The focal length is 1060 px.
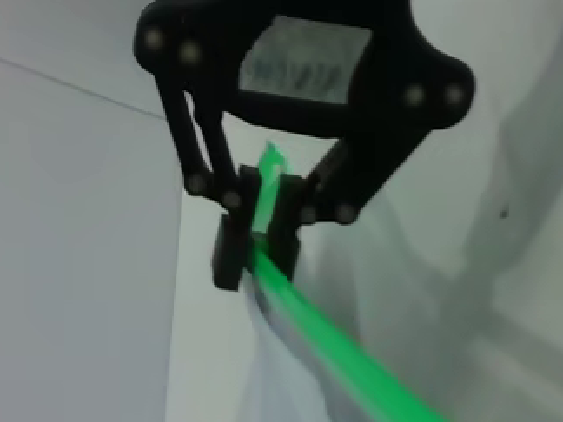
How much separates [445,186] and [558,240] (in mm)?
79

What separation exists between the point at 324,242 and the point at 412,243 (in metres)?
0.085

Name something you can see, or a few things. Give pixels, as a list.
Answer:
- zipper (402, 412)

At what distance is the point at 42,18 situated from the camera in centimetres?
81.4

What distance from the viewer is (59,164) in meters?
0.719

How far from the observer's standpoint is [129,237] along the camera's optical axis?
2.317 ft

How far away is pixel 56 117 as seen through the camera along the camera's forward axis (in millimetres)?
750

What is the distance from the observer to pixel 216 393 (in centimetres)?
54.3

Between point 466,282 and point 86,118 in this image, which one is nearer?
point 466,282

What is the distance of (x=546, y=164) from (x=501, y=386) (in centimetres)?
6.9

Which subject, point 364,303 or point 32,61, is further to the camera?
point 32,61

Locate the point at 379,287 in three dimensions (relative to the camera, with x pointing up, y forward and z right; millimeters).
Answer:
(-29, 407, 37)

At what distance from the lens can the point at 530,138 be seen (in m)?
0.344

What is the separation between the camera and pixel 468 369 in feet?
1.083

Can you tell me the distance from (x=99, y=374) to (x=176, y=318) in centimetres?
7.1

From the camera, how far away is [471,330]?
1.101 ft

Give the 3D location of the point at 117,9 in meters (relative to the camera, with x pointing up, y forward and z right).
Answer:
(0.168, 0.871, -0.136)

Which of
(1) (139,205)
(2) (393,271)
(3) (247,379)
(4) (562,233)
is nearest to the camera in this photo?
(4) (562,233)
